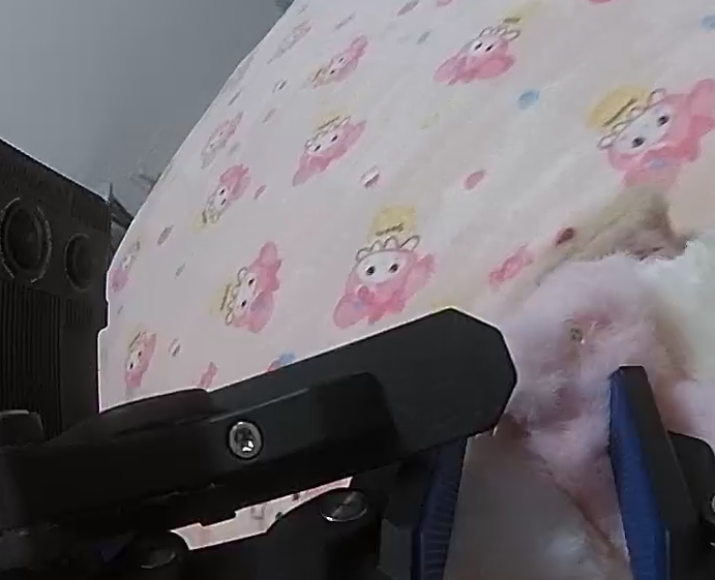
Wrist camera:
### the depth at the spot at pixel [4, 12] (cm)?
~171.9 centimeters

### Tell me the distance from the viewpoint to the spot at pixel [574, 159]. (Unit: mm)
~383 millimeters

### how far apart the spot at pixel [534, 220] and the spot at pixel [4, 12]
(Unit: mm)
~2039 millimeters

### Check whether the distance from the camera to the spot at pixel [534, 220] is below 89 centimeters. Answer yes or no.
yes

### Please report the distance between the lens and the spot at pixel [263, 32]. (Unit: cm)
~216.6 centimeters

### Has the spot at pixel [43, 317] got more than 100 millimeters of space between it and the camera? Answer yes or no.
yes

